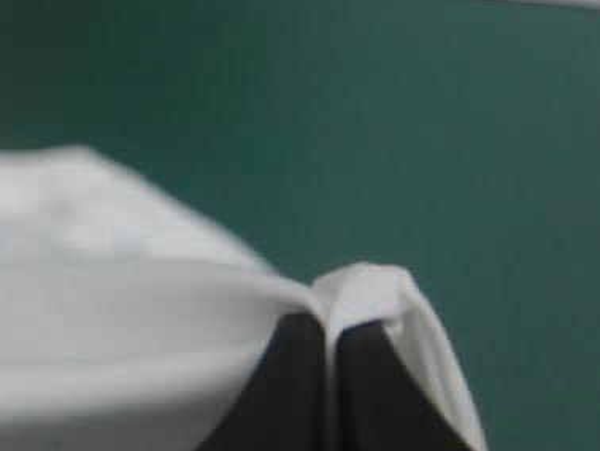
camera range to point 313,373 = 10.0 centimeters.
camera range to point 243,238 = 41.9 centimeters.
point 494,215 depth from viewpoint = 41.9 centimeters.
